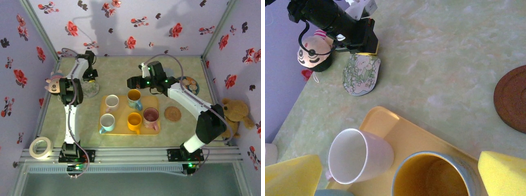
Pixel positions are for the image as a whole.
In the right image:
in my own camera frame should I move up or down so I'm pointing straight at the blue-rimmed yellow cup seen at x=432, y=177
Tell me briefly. Nudge it down.
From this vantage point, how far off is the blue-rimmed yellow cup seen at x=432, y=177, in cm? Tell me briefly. 25.9 centimetres from the camera.
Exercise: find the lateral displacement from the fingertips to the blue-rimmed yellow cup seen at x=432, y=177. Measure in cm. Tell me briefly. That's 5.7 centimetres right.
